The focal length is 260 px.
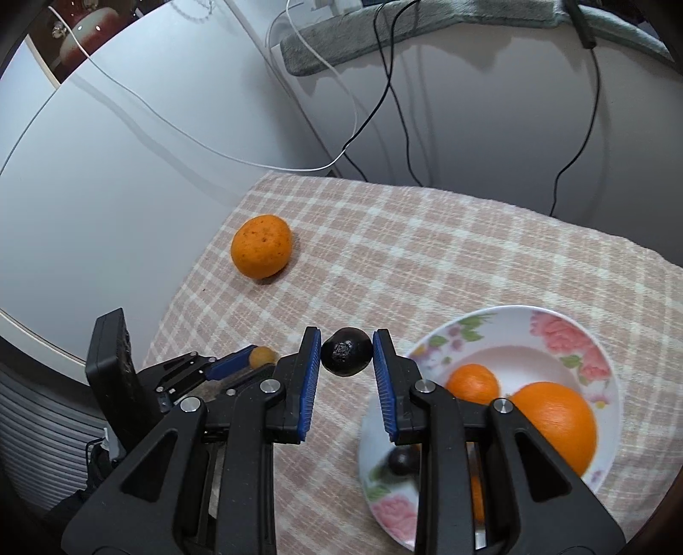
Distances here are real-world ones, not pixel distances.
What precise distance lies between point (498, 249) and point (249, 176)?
1.337 feet

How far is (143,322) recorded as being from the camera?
33.3cm

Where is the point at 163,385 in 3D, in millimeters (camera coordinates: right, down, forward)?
(-164, 105, 181)

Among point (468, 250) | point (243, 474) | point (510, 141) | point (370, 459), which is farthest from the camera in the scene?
point (510, 141)

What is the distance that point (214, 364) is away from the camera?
211mm

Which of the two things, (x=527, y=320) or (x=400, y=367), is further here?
(x=527, y=320)

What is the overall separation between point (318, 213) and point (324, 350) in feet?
0.753

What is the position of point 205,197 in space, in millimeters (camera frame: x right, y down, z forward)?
(-226, -118, 376)

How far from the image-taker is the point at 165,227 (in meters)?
0.337

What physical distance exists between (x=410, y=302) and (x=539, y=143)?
290 mm

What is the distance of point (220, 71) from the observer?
306mm

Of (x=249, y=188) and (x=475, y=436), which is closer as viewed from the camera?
(x=475, y=436)

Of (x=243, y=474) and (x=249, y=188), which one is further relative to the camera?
(x=249, y=188)

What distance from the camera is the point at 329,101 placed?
1.327 ft

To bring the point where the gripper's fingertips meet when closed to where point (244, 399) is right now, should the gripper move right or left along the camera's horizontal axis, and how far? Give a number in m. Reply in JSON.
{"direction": "left", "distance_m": 0.031}

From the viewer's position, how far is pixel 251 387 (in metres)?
0.076

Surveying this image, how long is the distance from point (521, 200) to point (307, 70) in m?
0.414

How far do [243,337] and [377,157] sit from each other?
0.405 m

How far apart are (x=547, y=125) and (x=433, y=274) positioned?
26.3cm

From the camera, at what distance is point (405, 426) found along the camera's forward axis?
0.063m

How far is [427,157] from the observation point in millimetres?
411

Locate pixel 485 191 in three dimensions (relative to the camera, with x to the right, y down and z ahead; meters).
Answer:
(0.244, -0.134, 0.390)

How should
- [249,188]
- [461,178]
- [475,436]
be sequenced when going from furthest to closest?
[249,188] → [461,178] → [475,436]

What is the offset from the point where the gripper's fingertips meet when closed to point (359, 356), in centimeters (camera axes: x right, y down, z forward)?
(0.6, 0.1, -2.0)

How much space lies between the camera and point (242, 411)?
6.3 cm

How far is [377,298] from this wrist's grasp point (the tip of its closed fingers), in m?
0.103

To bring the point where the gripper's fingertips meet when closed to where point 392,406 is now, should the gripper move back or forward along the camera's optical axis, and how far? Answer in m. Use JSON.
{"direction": "back", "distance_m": 0.058}
